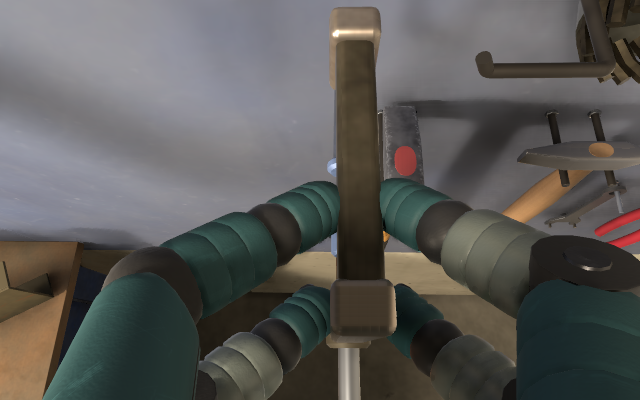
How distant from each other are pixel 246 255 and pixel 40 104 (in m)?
0.363

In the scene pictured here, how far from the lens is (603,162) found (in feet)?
1.030

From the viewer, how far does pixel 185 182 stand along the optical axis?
1.686ft

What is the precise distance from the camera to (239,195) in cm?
55.3

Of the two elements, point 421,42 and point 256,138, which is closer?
point 421,42

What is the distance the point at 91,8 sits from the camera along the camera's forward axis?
25.4 centimetres

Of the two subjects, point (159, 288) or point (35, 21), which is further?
point (35, 21)

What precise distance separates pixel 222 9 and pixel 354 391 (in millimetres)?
225

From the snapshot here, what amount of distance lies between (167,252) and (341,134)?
58mm

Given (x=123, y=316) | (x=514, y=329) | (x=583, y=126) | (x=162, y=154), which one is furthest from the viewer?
(x=514, y=329)

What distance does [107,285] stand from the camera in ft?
0.235

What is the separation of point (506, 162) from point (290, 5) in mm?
304

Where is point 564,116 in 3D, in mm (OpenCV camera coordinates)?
(212, -73, 359)

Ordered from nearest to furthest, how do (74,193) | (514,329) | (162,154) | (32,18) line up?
(32,18)
(162,154)
(74,193)
(514,329)

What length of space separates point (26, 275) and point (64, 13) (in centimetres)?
69.9

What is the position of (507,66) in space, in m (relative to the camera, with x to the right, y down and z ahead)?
(0.075, -0.053, 0.164)

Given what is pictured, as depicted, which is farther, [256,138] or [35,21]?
[256,138]

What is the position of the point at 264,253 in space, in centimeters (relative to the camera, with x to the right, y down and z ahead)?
(-1.2, 1.2, 9.0)

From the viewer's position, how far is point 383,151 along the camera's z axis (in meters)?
0.330

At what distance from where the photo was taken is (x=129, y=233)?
2.440 feet

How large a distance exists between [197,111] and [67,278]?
59.3cm

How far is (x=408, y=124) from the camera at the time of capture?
1.064 feet

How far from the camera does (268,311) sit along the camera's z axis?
5.135 feet
